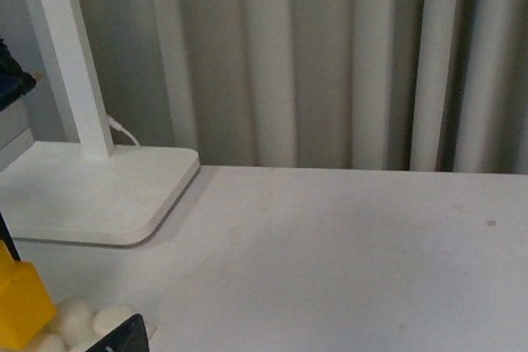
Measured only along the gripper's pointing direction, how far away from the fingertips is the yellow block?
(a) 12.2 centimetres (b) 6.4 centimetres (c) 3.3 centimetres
(a) 12.2 centimetres
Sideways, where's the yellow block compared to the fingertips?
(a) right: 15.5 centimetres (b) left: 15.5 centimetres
(b) left: 15.5 centimetres
